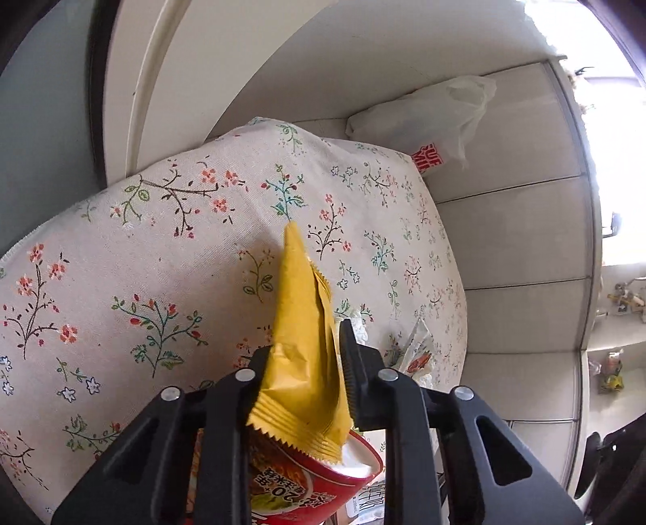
So is the red instant-noodle cup at (307, 480) further from the camera than 4.3 inches, would you say? True or false?
False

Let me check the distance from the yellow snack wrapper at (307, 319) to pixel (498, 404). Roughly is fine. Don't use digits.
Forty-five inches

Relative to the camera, is pixel (160, 383) nearer than pixel (498, 404)? True or false?
True

What is the depth value of the yellow snack wrapper at (307, 319)? Roughly is fine. Don't use digits.
Four inches

